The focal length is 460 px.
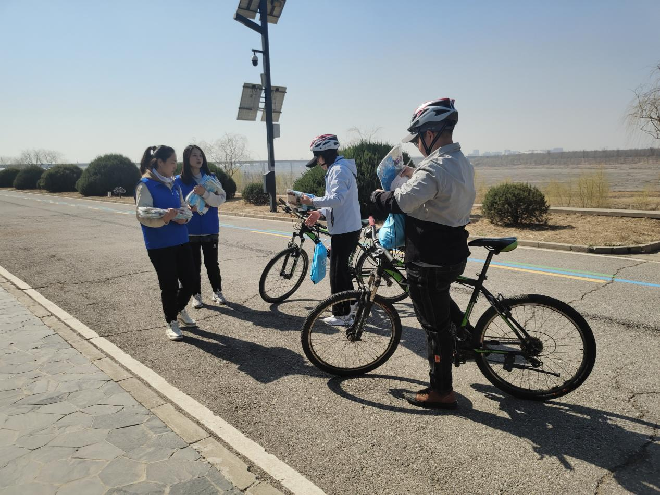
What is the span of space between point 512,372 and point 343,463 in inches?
68.2

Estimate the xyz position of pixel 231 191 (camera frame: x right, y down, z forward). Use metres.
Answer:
(-5.94, -3.36, 27.86)

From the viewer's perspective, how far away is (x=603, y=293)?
642 cm

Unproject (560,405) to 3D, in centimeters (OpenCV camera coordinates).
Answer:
(176, 121, 355)

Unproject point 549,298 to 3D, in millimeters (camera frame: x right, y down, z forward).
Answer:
(1632, 377, 3449)

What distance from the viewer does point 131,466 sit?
2.77 metres

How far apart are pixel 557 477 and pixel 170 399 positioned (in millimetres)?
2757

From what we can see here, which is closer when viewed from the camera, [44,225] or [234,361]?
[234,361]

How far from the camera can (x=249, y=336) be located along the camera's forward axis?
5.16m

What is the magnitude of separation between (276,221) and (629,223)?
10730mm

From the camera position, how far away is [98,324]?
5.56m

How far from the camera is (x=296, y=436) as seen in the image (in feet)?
10.5

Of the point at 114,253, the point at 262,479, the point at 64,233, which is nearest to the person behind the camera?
the point at 262,479

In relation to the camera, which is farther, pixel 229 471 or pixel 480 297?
pixel 480 297

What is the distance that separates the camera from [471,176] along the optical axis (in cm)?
317

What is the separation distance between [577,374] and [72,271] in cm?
833

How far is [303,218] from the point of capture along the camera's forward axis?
581 cm

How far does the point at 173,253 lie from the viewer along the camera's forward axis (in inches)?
197

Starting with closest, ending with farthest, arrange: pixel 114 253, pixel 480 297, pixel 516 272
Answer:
pixel 480 297, pixel 516 272, pixel 114 253

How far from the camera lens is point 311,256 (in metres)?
9.14

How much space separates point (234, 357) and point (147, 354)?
89cm

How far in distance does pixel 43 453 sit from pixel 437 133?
3.26 metres

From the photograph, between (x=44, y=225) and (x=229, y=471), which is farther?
(x=44, y=225)
